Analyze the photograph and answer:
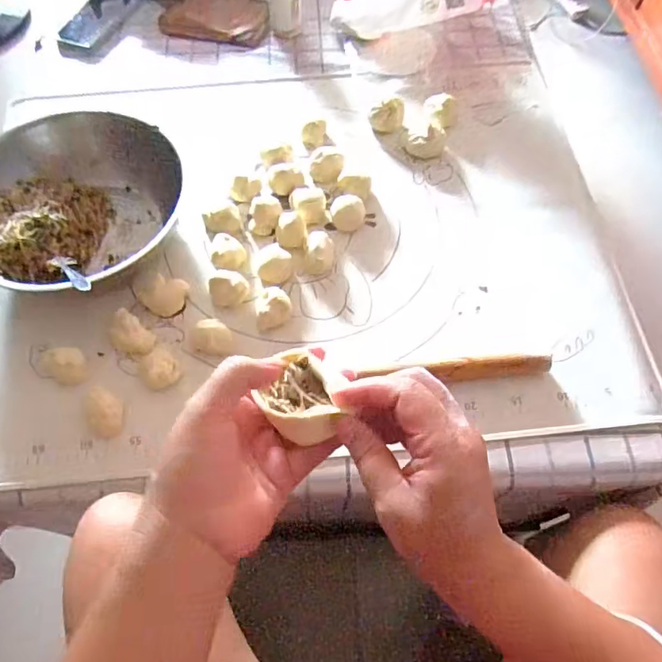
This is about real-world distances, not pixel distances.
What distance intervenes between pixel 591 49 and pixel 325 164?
4.771 feet

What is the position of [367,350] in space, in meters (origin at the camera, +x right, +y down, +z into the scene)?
(0.040, 0.024, 0.566)

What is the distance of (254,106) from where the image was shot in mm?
759

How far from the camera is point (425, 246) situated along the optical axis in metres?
0.631

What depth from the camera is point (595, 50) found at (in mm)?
1682

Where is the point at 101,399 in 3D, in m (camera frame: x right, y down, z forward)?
(-0.233, 0.072, 0.492)

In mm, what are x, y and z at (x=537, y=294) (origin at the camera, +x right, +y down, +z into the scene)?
(240, -39, 600)

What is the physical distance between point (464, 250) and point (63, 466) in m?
0.511

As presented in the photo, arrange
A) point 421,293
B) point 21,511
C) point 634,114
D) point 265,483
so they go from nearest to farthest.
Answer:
point 265,483 → point 21,511 → point 421,293 → point 634,114

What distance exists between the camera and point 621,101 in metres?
1.515

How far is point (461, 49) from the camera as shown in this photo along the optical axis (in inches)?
33.00

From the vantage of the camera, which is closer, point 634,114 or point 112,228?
point 112,228

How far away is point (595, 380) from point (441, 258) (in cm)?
22.1

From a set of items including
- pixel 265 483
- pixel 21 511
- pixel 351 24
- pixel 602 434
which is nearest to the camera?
pixel 265 483

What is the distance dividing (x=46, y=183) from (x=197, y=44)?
377 millimetres

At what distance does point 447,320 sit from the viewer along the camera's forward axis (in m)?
0.588

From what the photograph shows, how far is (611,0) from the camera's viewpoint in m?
1.641

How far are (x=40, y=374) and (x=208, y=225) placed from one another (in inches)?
10.27

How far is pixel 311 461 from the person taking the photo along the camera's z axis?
11.80 inches

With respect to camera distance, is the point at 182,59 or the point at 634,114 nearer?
the point at 182,59

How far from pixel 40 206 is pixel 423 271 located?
0.460 meters

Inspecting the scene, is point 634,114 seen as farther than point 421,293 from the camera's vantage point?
Yes

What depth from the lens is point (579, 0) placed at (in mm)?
1752
